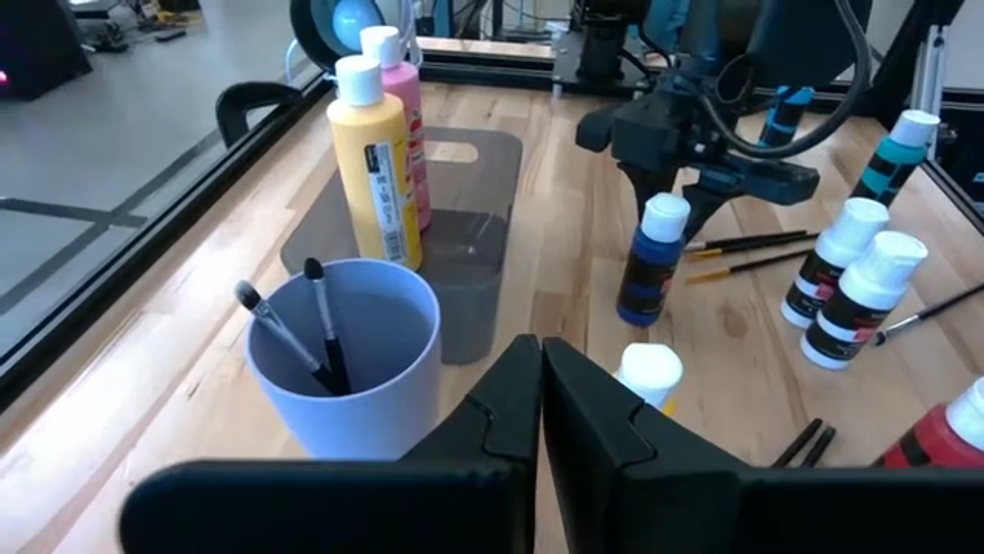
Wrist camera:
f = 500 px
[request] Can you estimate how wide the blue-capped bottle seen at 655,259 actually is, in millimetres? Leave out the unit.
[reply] 31
